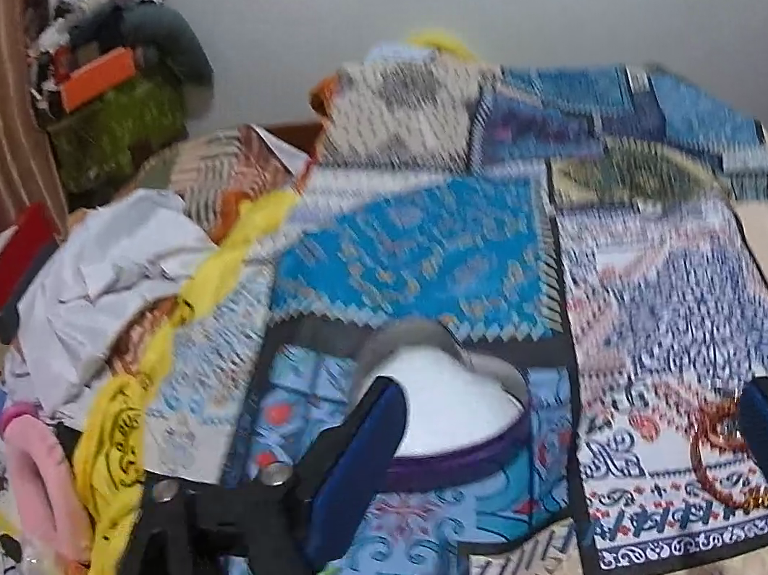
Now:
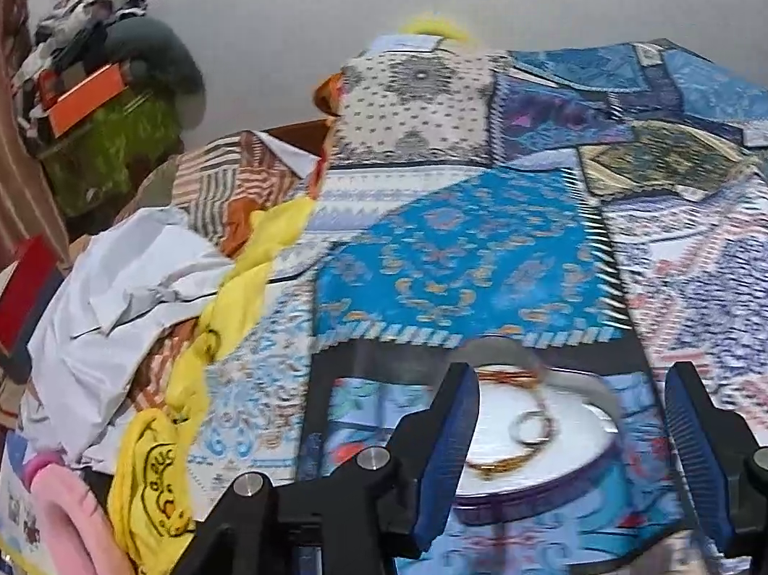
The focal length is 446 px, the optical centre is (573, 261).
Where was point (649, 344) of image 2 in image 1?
[579, 343]
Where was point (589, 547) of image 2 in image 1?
[483, 527]
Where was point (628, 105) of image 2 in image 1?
[610, 126]
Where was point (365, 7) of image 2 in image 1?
[373, 16]
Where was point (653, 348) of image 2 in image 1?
[583, 347]
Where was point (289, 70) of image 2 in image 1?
[296, 72]
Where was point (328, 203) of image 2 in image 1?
[310, 198]
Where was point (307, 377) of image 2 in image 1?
[260, 347]
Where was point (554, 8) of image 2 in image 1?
[556, 30]
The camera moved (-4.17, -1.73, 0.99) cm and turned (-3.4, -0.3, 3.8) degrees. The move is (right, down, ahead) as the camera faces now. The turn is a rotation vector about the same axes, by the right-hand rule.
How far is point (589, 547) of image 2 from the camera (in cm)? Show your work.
Same point in image 1: (483, 527)
Lens distortion: too large to triangulate
Depth ≈ 18.1 cm
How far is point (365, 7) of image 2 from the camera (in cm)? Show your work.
Same point in image 1: (373, 16)
Lens distortion: too large to triangulate
Depth ≈ 113.7 cm
